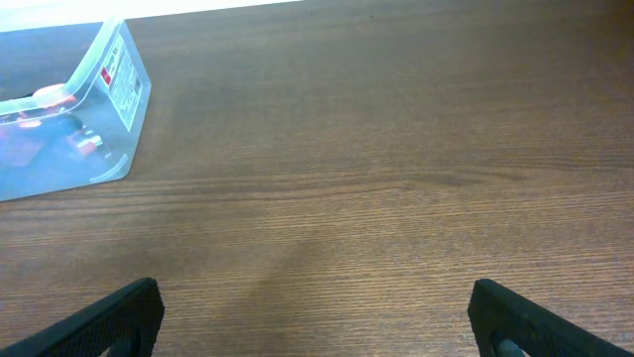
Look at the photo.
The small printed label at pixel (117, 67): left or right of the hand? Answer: Left
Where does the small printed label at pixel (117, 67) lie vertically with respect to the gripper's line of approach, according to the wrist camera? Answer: 4.1cm up
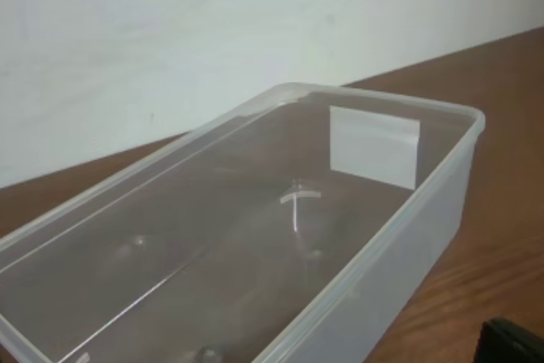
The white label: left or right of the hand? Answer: Right
